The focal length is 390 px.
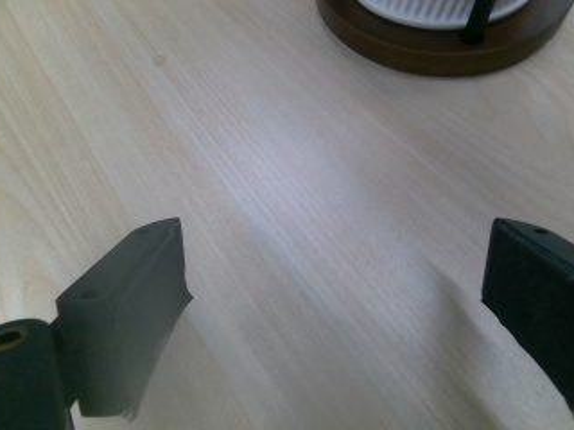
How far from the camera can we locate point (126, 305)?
0.067 metres

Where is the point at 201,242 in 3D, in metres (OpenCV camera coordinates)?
(-0.028, 0.009, 0.130)

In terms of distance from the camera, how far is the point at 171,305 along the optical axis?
87 millimetres

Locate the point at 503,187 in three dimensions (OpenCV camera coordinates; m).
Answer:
(0.072, -0.009, 0.128)

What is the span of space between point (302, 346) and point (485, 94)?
11.4 cm

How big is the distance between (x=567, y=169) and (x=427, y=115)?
0.050 metres

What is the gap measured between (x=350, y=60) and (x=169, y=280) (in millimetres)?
118

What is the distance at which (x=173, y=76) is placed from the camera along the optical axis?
16.4cm

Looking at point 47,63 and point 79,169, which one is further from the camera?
point 47,63

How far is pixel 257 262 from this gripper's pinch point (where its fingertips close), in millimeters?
27

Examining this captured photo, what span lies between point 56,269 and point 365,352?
0.103m

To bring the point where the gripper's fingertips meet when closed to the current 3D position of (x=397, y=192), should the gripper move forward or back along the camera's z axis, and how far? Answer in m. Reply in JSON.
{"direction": "forward", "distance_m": 0.018}

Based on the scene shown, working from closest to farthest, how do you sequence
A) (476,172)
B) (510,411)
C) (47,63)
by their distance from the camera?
(510,411) → (476,172) → (47,63)

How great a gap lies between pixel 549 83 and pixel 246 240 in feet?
0.421

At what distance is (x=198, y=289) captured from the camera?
12.3 cm

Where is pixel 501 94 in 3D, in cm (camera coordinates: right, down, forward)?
(8.1, -4.6, 14.4)

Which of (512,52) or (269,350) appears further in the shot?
(512,52)

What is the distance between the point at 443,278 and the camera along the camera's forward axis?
11.7cm

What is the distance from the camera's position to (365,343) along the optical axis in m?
0.111

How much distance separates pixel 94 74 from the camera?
0.553ft

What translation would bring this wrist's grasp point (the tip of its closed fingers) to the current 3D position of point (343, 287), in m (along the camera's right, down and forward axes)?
(0.005, 0.016, 0.007)

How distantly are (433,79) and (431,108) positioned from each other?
1.4 cm

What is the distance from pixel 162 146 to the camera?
0.148m

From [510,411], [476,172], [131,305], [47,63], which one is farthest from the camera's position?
[47,63]

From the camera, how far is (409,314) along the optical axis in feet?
0.372

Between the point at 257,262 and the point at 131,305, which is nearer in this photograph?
the point at 131,305

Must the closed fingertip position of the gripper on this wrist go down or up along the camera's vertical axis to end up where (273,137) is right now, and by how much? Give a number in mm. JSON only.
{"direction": "up", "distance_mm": 35}
